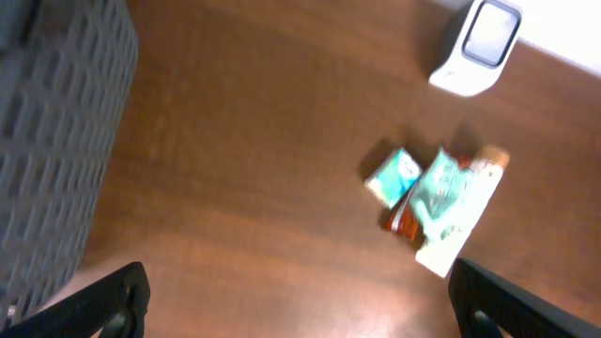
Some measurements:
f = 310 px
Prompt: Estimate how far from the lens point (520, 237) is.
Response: 53 centimetres.

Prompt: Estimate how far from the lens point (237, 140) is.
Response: 43 centimetres.

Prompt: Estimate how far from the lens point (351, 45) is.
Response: 48 centimetres.

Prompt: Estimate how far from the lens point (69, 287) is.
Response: 38 centimetres.

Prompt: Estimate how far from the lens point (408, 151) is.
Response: 49 centimetres.

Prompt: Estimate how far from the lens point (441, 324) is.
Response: 49 centimetres.

